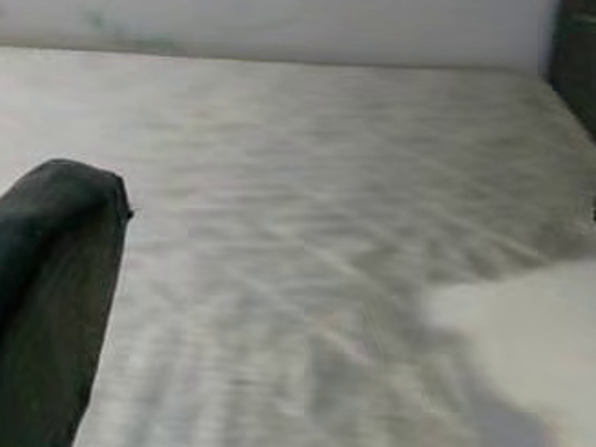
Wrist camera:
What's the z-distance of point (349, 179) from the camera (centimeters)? 97.2
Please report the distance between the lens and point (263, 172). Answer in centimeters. 98.3
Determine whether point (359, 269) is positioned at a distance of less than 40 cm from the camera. No.
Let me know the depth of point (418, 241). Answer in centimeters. 86.3
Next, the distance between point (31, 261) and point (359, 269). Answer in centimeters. 75.0
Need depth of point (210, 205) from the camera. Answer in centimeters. 90.9
